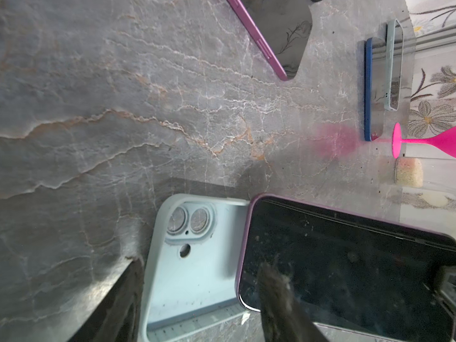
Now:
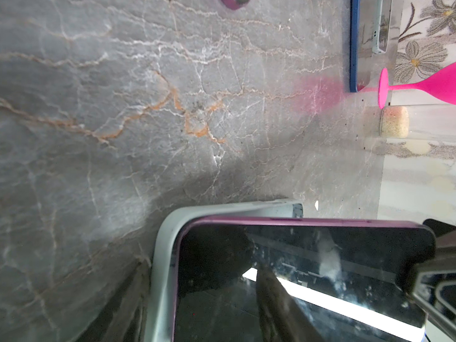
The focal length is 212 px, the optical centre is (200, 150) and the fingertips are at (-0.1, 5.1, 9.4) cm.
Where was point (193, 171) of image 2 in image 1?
[253, 182]
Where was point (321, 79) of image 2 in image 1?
[341, 128]
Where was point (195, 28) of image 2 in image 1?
[262, 92]
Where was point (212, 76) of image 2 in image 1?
[269, 121]
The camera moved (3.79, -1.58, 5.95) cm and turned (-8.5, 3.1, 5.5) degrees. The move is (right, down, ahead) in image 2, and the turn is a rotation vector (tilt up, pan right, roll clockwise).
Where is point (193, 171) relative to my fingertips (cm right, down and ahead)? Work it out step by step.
In image 1: (253, 182)
Lens distortion: small
Without the rotation = (253, 182) rotated by (8.5, -3.1, -5.5) degrees = (242, 146)
Shift in x = 242 - 193 = 49 px
Pixels from centre = 242 - 200 = 42 px
Depth = (focal length * move right - pixels from centre * move ahead) / shift = (212 * 3.79 - 42 * 5.95) / 49 = (803.48 - 249.9) / 49 = 553.58 / 49 = 11.3 cm
Right of the camera = (x - centre x) * depth / focal length = (193 - 200) * 11.3 / 212 = -0.4 cm
Down from the camera = (y - centre y) * depth / focal length = (171 - 150) * 11.3 / 212 = 1.1 cm
Offset = (right, down, depth) - fingertips = (-0.4, 1.1, 11.3) - (-0.1, 5.1, 9.4) = (-0.3, -4.0, 1.9) cm
Would closing now pinch that exact spot? no
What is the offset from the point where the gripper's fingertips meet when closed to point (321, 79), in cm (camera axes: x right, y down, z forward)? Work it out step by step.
In image 1: (341, 128)
Lens distortion: small
Without the rotation = (341, 128) rotated by (8.5, -3.1, -5.5) degrees = (325, 84)
Shift in y = 84 - 79 = 5 px, too small to triangulate
Depth by eye ≈ 21.4 cm
Right of the camera ≈ 12.2 cm
Down from the camera ≈ -6.7 cm
Offset = (right, down, depth) - fingertips = (12.2, -6.7, 21.4) - (-0.1, 5.1, 9.4) = (12.3, -11.8, 12.0) cm
Would closing now pinch that exact spot? no
